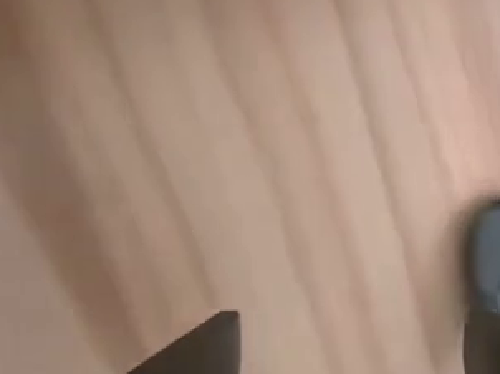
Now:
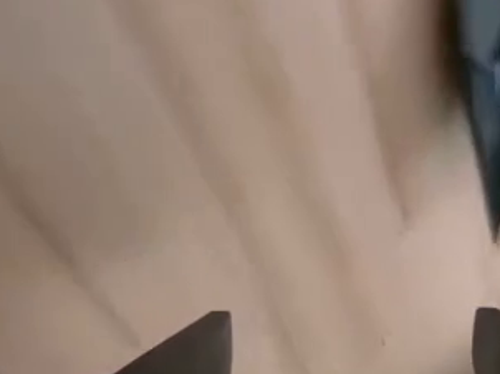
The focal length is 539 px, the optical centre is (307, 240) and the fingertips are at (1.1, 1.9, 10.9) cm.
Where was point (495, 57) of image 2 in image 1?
[499, 290]
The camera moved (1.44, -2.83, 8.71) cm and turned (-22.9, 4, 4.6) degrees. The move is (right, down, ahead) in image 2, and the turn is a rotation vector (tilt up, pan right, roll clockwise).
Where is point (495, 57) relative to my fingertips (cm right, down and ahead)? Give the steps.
In image 1: (499, 290)
Lens distortion: small
Corrected for the turn = (499, 290) rotated by (22.9, -4, -4.6) degrees = (460, 56)
Disparity in x = 460 - 495 = -35 px
Pixels from centre = 460 - 307 = 153 px
Depth = (focal length · move right - pixels from centre · move ahead) / disparity = (539 · 1.44 - 153 · 8.71) / (-35) = (776.16 - 1332.63) / (-35) = -556.47 / (-35) = 15.9 cm
Right of the camera = (x - centre x) · depth / focal length = (495 - 307) · 15.9 / 539 = 5.5 cm
Down from the camera = (y - centre y) · depth / focal length = (57 - 240) · 15.9 / 539 = -5.4 cm
Offset = (right, down, depth) - fingertips = (5.5, -5.4, 15.9) - (1.1, 1.9, 10.9) = (4.4, -7.3, 5.0) cm
Between the fingers? no
